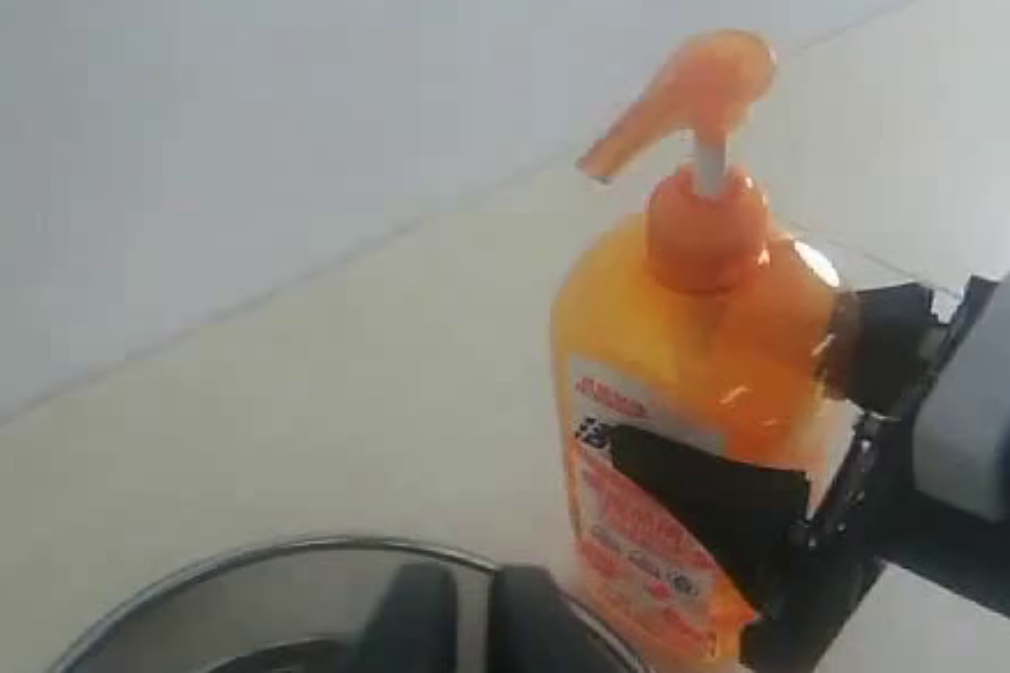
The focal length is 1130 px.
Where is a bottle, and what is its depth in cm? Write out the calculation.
Position in the image: (696, 329)
Opposite edges: (552, 331), (823, 361)
Size in pixels = √((823 - 552)² + (361 - 331)²) = 273 px
Physical size ≈ 8.4 cm
Distance = focal length × physical size / size in pixels = 1130 × 8.4 / 273 = 34.8 cm
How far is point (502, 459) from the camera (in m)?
0.576
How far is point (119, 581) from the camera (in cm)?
48.6
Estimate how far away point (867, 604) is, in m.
0.526
